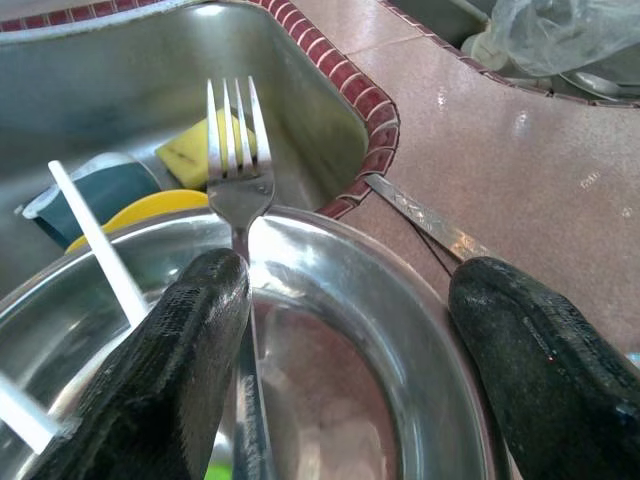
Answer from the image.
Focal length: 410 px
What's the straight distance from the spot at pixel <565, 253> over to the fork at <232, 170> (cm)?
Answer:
About 13 cm.
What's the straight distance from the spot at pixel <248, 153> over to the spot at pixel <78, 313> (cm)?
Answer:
About 8 cm.
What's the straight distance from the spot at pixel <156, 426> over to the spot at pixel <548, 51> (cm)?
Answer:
About 52 cm.
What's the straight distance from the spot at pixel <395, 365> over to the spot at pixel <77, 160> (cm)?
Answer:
About 44 cm.
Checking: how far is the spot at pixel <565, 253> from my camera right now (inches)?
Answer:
About 6 in.
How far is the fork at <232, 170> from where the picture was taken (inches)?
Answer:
About 6 in.
